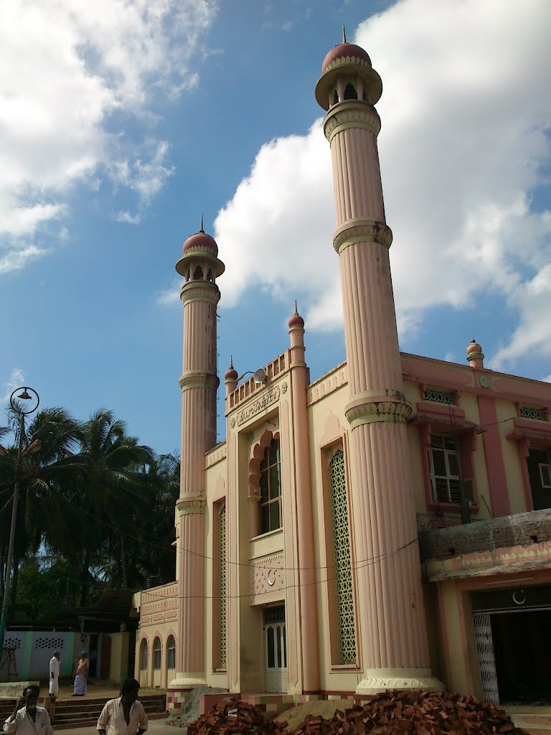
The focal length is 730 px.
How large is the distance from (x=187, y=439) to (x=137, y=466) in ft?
53.9

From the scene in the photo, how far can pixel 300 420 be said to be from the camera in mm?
17188

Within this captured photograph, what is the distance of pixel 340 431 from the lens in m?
15.8

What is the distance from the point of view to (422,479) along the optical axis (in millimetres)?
14820

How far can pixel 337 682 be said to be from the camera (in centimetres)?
1473

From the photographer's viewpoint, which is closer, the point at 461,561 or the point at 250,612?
the point at 461,561

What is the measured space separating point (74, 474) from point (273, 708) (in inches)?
738

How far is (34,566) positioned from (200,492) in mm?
22815

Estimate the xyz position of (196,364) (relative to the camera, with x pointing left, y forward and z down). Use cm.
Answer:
(255, 2334, -8)

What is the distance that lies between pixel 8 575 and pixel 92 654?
10732mm

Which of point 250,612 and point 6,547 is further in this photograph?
point 6,547

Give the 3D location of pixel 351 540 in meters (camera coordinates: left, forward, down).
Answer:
(-1.55, 14.84, 3.53)

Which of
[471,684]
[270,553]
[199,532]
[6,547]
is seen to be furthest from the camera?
[6,547]

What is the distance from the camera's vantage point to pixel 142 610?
26.8 meters

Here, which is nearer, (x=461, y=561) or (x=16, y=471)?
(x=461, y=561)

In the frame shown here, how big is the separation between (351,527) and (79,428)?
904 inches

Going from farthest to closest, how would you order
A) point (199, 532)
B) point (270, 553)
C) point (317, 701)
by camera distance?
point (199, 532), point (270, 553), point (317, 701)

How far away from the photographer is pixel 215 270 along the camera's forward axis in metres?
24.7

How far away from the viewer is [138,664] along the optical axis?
26.1 m

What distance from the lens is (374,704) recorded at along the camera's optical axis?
1159 centimetres

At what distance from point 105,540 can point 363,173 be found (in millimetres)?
25653

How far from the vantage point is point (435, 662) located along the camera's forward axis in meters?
13.0

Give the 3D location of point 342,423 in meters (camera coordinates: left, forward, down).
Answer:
(-1.46, 15.74, 1.22)
